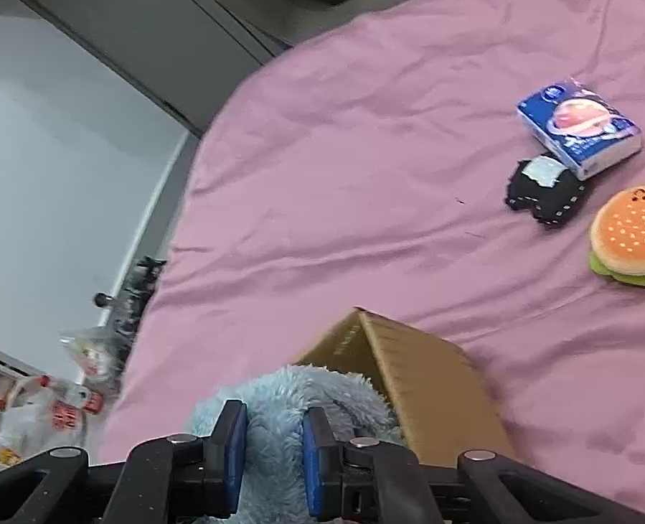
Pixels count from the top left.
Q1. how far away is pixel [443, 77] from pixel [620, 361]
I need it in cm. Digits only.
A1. 27.6

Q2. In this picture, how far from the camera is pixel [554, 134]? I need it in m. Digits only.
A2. 0.294

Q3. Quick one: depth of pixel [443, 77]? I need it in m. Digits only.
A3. 0.417

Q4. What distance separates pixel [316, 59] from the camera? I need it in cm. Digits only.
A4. 55.2

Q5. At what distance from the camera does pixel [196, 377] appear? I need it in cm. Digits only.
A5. 43.9

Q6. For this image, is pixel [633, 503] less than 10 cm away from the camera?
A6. no

